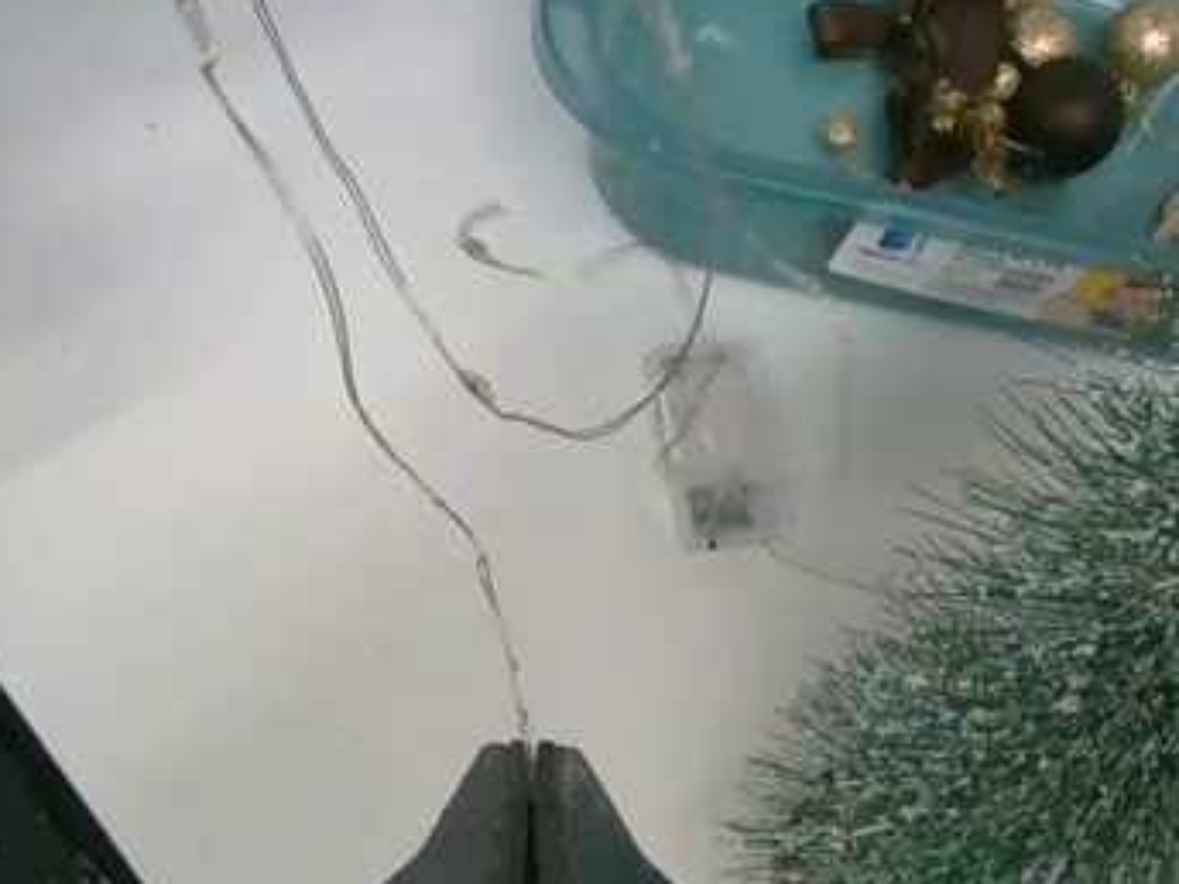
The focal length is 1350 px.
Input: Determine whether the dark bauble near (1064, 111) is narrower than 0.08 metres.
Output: yes
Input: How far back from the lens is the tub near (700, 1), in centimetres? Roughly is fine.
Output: The range from the camera to the tub near (700, 1) is 58 centimetres.
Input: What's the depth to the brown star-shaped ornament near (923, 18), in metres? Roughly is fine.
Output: Seen from the camera, the brown star-shaped ornament near (923, 18) lies at a depth of 0.56 metres.
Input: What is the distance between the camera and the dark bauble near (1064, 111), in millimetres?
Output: The z-distance from the camera to the dark bauble near (1064, 111) is 529 millimetres.
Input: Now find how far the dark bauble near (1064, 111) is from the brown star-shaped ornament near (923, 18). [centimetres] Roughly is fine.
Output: Measured point to point, the brown star-shaped ornament near (923, 18) and the dark bauble near (1064, 111) are 7 centimetres apart.
